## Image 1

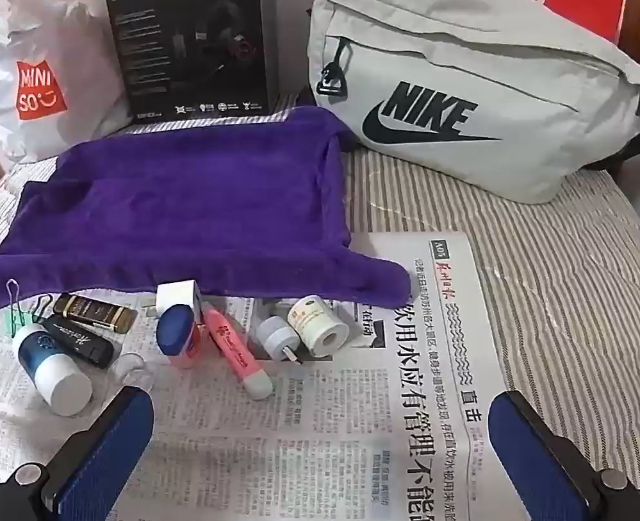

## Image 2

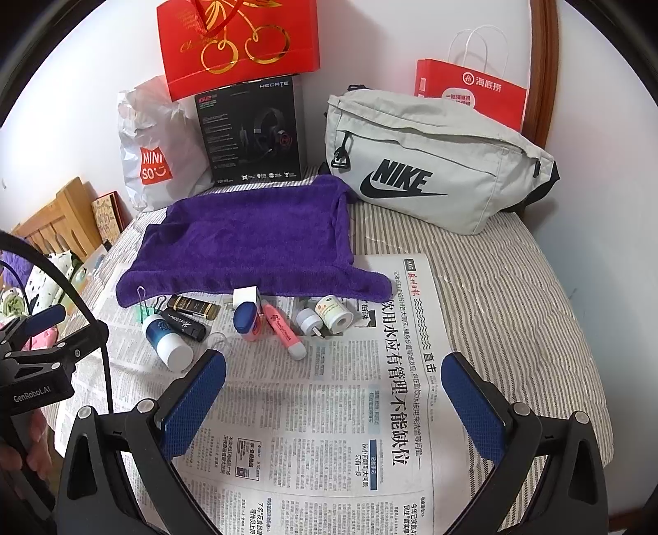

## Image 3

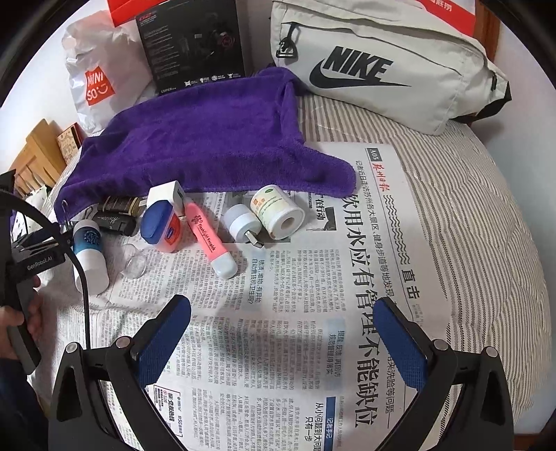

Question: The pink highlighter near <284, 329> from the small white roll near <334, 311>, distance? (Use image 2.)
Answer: 57 millimeters.

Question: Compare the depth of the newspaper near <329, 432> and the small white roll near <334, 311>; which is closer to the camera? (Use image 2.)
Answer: The newspaper.

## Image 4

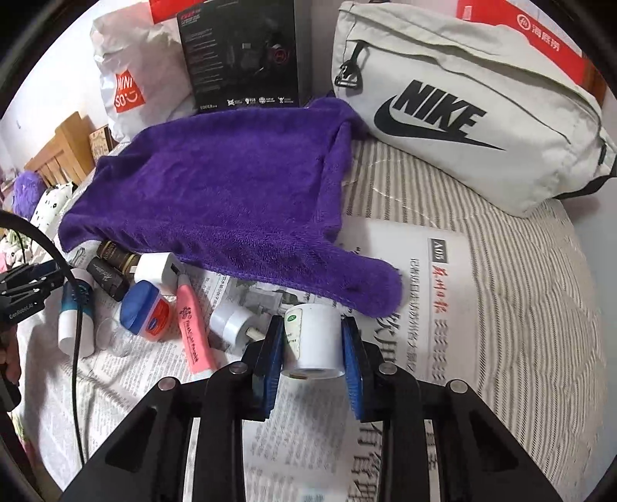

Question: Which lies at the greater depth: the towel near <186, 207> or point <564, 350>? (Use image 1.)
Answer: The towel near <186, 207>.

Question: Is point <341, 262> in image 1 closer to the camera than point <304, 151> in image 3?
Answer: No.

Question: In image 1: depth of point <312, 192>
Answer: 376 millimeters.

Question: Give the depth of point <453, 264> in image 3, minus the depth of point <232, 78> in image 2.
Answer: -196 millimeters.

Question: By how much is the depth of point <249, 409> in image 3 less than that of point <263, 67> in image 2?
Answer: 226 millimeters.

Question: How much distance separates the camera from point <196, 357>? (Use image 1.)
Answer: 256 millimeters.

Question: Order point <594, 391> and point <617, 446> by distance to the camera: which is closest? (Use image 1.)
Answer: Point <617, 446>.

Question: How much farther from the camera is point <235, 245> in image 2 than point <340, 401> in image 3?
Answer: 268 millimeters.

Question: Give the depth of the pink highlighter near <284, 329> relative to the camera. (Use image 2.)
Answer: 262 millimeters.

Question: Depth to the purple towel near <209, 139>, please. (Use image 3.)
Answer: 231 millimeters.

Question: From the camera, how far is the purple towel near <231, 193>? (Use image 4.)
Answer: 206 millimeters.

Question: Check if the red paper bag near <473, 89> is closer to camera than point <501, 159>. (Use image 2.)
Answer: No.

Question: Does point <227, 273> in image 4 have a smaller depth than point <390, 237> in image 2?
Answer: Yes.

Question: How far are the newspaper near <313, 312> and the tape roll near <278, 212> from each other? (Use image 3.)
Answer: 70 millimeters.

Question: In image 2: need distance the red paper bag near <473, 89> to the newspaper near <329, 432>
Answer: 581 millimeters.

